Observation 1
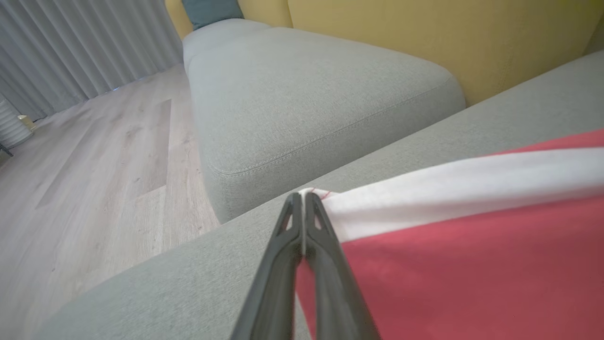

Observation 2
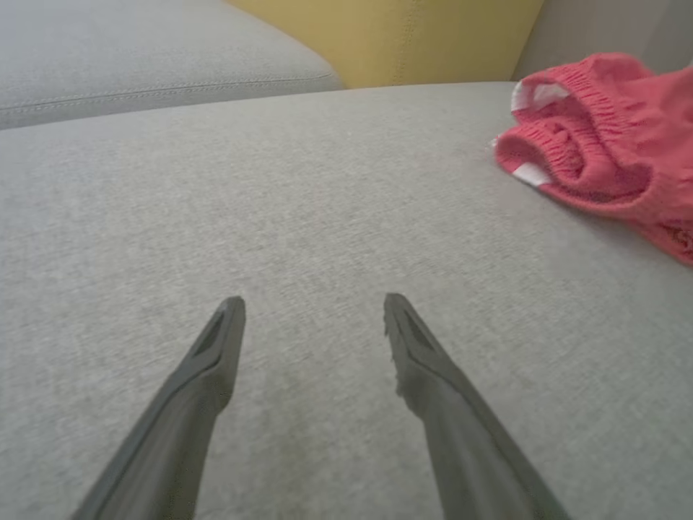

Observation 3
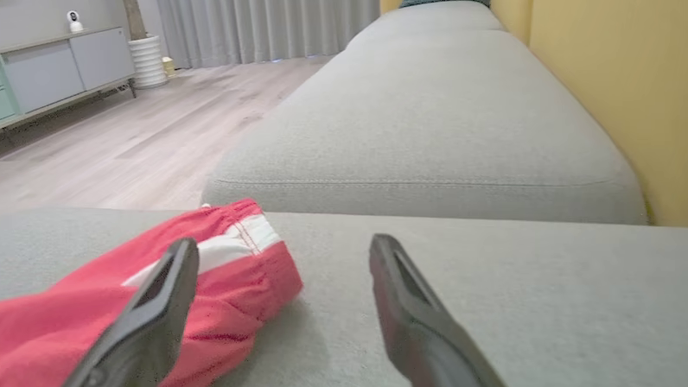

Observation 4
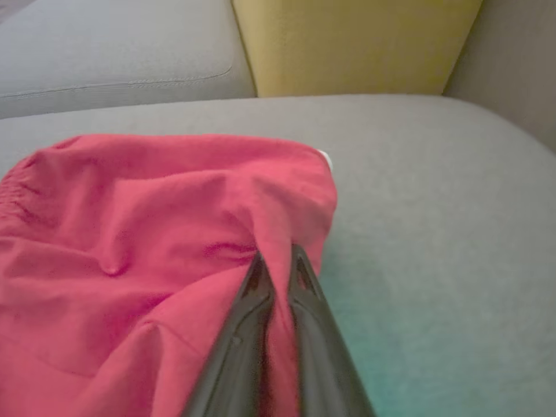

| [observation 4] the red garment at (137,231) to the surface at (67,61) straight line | 48.4 cm |
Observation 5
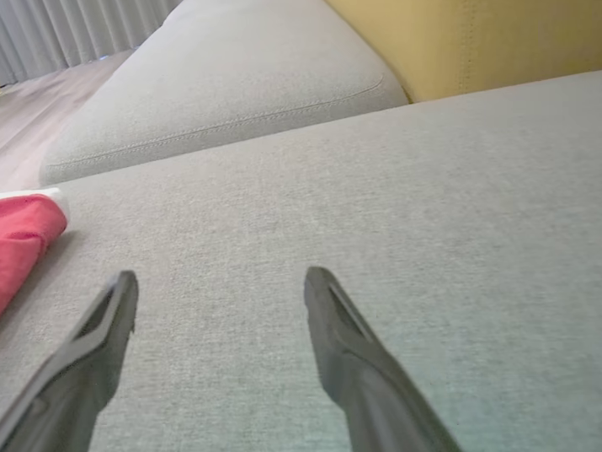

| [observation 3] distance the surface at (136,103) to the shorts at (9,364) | 295.1 cm |
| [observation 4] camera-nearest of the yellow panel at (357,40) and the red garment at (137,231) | the red garment |
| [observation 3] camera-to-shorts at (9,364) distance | 14.8 cm |
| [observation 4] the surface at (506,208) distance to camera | 20.6 cm |
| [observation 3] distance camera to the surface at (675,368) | 20.4 cm |
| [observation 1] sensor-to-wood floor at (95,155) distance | 138.2 cm |
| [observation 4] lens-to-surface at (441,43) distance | 40.9 cm |
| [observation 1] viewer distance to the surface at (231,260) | 21.4 cm |
